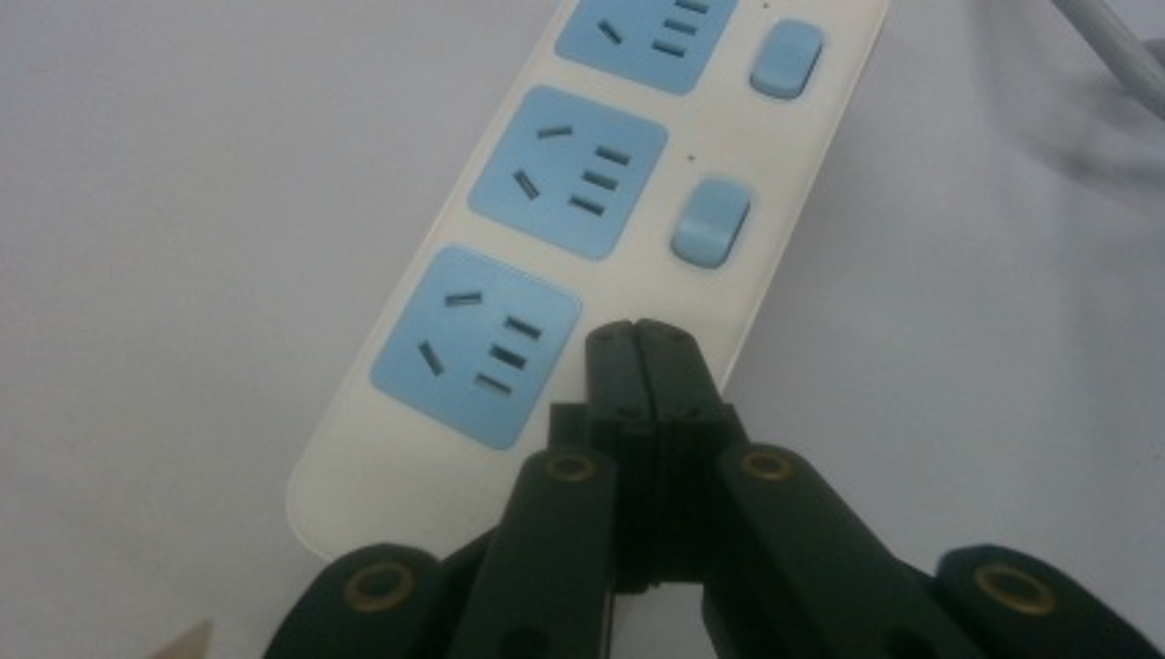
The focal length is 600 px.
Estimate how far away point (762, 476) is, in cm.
7.0
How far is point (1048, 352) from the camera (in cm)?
16.4
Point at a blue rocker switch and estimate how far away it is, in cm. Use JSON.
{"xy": [713, 221], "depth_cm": 12.2}
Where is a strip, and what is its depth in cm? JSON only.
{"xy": [413, 454], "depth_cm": 11.7}
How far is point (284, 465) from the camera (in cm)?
14.7
